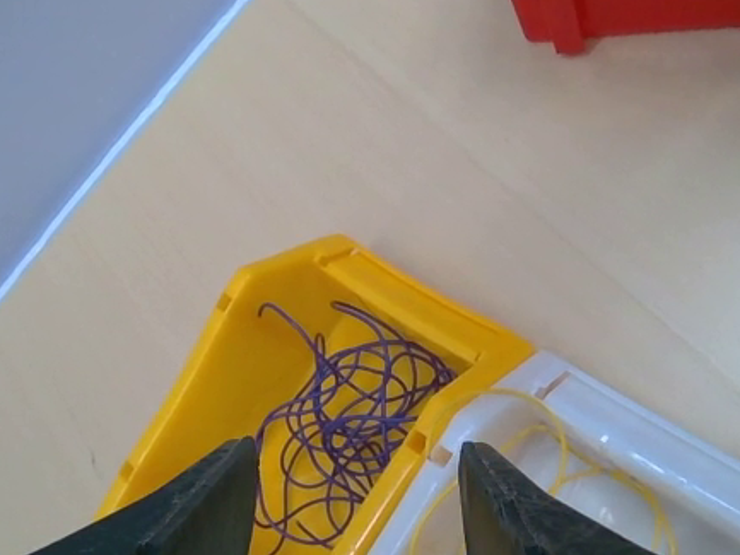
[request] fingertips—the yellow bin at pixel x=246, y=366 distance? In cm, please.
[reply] about 17.8 cm
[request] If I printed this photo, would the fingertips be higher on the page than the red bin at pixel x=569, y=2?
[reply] no
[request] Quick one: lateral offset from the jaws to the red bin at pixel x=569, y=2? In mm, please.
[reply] right 90 mm
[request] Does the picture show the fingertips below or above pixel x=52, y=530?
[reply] above
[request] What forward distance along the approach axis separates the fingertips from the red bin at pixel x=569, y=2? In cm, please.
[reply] about 23.4 cm
